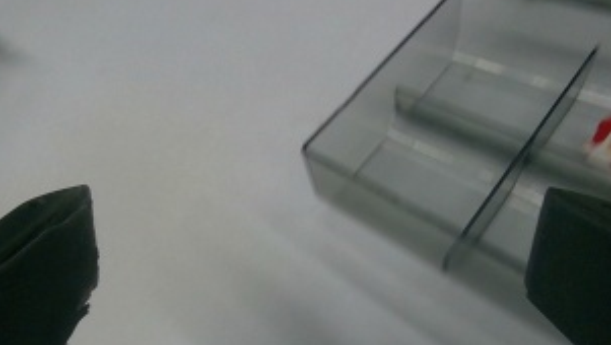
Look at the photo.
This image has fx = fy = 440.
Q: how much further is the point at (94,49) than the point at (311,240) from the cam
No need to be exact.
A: 13 centimeters.
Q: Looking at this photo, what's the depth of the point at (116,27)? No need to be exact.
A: 33 centimeters.
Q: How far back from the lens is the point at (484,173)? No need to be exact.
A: 20 centimeters.
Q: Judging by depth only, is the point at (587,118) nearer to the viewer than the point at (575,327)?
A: No.
